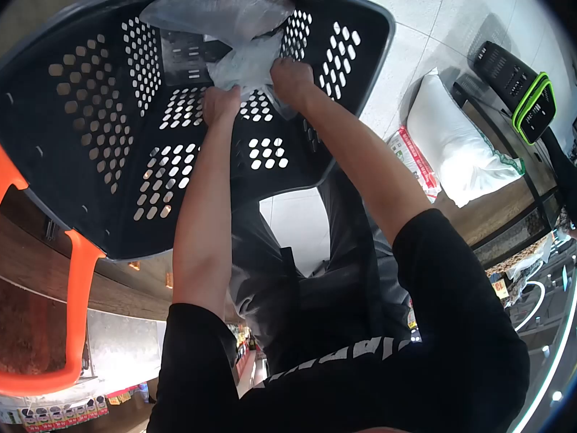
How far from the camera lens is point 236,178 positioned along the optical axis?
1.483 feet

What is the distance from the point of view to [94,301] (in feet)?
0.896

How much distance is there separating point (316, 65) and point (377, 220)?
1.111ft

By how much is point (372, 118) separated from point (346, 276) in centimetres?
89.3

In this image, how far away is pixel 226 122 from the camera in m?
0.337

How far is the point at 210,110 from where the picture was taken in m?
0.352

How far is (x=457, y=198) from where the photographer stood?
0.902 m

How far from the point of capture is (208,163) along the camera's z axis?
0.293 meters

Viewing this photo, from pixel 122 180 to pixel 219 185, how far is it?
23.9 centimetres

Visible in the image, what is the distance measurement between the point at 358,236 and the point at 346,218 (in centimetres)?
4.7

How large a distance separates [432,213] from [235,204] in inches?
14.40

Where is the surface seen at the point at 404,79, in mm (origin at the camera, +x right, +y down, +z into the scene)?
(545, -625, 773)

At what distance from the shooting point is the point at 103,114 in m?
0.236

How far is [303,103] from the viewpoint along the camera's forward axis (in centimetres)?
31.5

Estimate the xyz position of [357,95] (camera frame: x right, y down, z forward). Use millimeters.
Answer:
(108, -184, 291)

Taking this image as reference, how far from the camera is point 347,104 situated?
31.8 centimetres

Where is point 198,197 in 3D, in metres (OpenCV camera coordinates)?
(-0.117, -0.025, 0.271)

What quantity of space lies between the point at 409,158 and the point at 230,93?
1.060 metres
